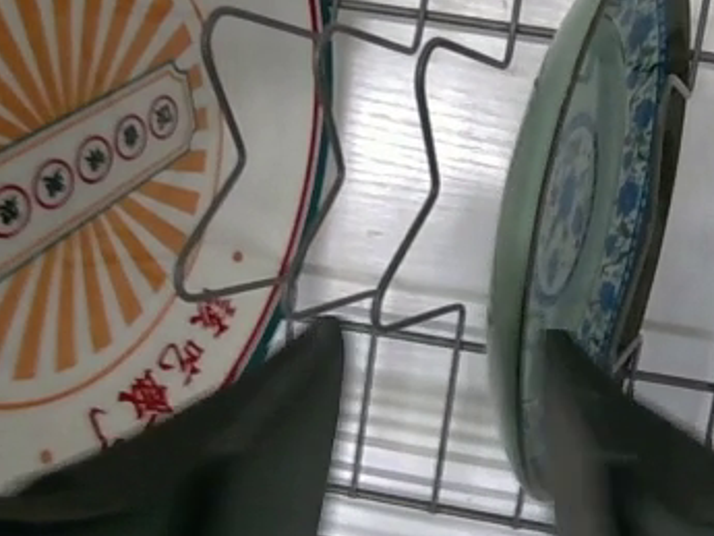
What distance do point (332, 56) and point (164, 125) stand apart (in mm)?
70

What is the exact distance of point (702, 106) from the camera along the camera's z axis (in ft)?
0.894

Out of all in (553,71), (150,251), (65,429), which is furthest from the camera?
(150,251)

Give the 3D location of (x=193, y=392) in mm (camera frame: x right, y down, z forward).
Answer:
(-49, 38, 261)

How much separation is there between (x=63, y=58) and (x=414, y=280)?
146mm

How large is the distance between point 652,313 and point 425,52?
0.411ft

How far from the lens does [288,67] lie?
10.70 inches

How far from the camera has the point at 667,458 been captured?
81 mm

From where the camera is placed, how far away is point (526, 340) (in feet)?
0.544

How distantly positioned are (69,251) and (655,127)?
174 mm

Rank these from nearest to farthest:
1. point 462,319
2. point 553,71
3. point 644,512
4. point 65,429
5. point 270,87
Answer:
point 644,512 < point 553,71 < point 65,429 < point 270,87 < point 462,319

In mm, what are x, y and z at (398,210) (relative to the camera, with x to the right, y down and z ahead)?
(16, -21, 300)

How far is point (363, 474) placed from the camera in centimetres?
31.8

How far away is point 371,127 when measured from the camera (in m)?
0.297

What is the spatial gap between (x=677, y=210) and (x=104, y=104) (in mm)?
191

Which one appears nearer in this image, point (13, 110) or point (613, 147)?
point (13, 110)

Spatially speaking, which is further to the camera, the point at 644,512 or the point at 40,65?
the point at 40,65

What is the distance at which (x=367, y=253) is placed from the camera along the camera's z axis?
11.99 inches

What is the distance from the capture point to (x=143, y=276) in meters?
0.247

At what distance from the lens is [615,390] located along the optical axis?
104 millimetres

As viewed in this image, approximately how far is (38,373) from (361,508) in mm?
148

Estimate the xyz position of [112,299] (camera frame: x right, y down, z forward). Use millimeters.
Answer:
(-67, 8, 237)
